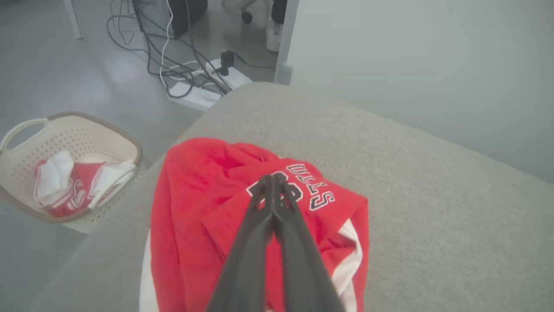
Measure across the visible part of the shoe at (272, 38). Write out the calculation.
Actual span ≈ 15.3 cm
Edges: (271, 50), (275, 22)
Span in the image = √((275 − 271)² + (50 − 22)²) = 28 px
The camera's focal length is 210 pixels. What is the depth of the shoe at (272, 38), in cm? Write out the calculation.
Distance from the camera = focal length × actual span / span in the image = 210 × 15.3 / 28 = 114.8 cm
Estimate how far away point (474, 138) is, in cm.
56.6
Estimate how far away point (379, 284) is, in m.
0.168
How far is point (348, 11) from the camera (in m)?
0.489
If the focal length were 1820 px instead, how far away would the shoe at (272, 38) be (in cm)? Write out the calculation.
Distance from the camera = focal length × actual span / span in the image = 1820 × 15.3 / 28 = 994.5 cm
